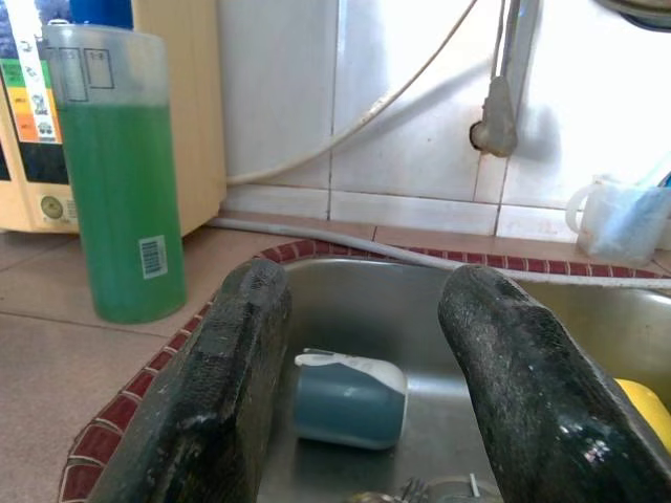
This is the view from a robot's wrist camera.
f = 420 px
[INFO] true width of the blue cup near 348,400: 9cm.
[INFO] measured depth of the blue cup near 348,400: 35cm.
